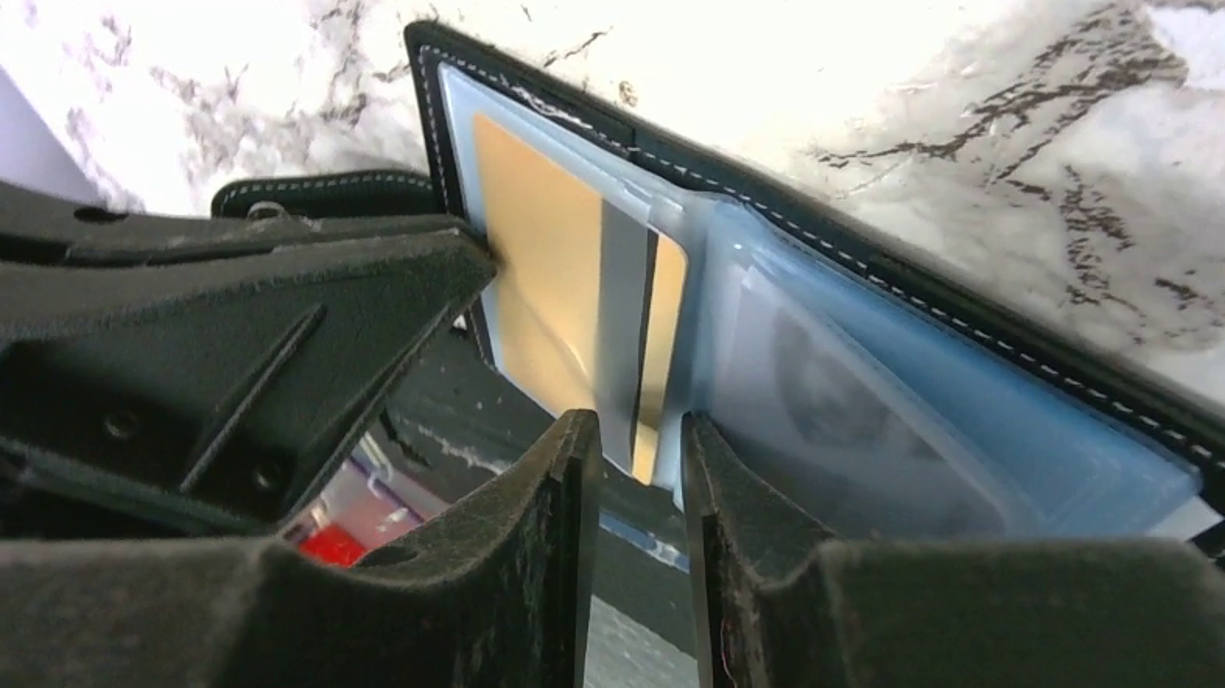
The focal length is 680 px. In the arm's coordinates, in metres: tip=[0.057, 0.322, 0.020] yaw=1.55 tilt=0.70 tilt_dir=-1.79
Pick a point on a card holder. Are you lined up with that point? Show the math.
Card holder: at (1171, 447)
Where the gripper would land, going straight down: (651, 417)
Offset right in the image: about 0.081 m
Offset up in the image: about 0.050 m (measured parallel to the ground, though from here the point appears below the landing spot)
Image right, in the arm's axes = (cos(yaw), sin(yaw)) = (cos(1.55), sin(1.55)) = (0.021, 1.000)
Image up, in the arm's axes = (-sin(yaw), cos(yaw)) = (-1.000, 0.021)
Move = offset right * image right + offset up * image up = 0.081 * (0.021, 1.000) + 0.050 * (-1.000, 0.021) = (-0.048, 0.082) m
Goal = tip + move = (0.057, 0.322) + (-0.048, 0.082) = (0.009, 0.404) m
Length of the move = sqrt((-0.048)^2 + 0.082^2) = 0.095 m
Lined up (within 0.02 m)? 0.095 >= 0.02, so no
